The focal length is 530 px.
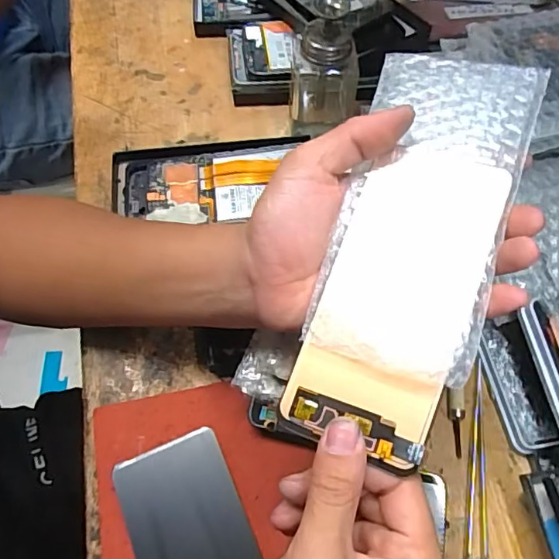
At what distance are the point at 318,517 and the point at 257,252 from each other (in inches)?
5.12

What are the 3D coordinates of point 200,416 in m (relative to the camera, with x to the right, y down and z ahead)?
(-0.054, 0.093, 0.362)

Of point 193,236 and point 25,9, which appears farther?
point 25,9

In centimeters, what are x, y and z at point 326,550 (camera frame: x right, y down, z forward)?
(2.0, 11.4, 22.5)

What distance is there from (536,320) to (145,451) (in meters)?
0.26

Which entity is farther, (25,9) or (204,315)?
(25,9)

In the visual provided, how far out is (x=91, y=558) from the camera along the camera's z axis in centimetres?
32.7

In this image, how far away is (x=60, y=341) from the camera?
1112 mm

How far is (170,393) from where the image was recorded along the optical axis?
374mm

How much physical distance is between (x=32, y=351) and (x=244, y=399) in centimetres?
88.4

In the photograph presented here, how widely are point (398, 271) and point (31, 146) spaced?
2.009 ft

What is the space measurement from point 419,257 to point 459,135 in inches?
2.75

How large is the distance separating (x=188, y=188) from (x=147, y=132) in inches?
3.72

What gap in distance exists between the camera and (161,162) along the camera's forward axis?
0.44 meters

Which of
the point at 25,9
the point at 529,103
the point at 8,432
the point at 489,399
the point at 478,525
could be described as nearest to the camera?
the point at 529,103

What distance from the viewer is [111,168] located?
0.46m

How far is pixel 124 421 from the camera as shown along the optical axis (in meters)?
0.36

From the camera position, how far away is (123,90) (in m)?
0.51

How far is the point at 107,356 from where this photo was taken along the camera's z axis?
386 millimetres

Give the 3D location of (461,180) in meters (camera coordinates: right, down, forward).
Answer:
(0.092, -0.050, 0.271)

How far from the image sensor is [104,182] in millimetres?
459

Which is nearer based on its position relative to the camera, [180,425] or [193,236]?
[193,236]

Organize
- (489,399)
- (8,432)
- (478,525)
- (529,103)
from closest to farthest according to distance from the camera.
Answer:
(529,103) < (478,525) < (489,399) < (8,432)
